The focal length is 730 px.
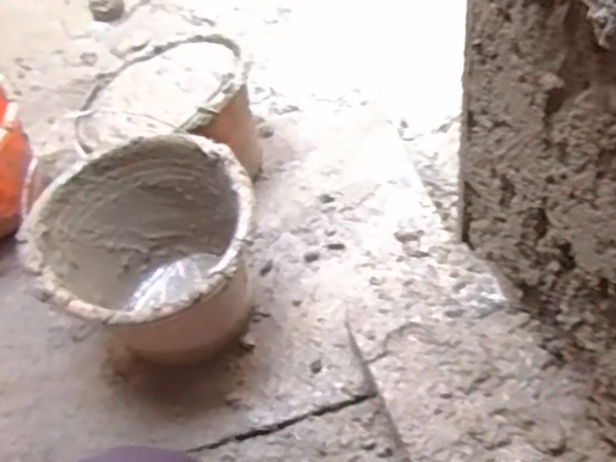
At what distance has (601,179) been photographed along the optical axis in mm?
502

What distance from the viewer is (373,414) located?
2.515 feet

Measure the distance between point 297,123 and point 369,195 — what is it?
21.3 centimetres

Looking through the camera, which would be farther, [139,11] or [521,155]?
[139,11]

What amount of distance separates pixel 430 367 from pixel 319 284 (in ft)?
0.650

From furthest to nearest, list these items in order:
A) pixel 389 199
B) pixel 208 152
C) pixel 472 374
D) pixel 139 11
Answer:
pixel 139 11 > pixel 389 199 > pixel 208 152 > pixel 472 374

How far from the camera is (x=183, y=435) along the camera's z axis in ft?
2.590

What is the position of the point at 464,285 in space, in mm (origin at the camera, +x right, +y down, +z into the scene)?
(169, 59, 773)

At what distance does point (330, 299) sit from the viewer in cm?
86.8

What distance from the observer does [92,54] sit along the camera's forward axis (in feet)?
4.445

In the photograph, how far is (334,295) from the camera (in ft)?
2.854

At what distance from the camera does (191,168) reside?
84.8 cm

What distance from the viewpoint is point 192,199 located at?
902 mm

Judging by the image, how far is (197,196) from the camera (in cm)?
90.1

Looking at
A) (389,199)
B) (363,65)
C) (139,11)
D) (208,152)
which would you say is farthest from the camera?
(139,11)

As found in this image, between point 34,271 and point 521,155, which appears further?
point 34,271

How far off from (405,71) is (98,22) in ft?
2.047

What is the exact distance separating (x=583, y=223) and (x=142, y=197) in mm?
533

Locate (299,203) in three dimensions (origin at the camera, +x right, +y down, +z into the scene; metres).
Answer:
(-0.011, -0.037, 0.985)

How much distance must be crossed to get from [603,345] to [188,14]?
3.373 ft

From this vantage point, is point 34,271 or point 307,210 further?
point 307,210

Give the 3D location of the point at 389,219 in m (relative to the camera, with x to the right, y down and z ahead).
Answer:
(0.105, -0.015, 0.921)

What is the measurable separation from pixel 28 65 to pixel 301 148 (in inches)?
23.44
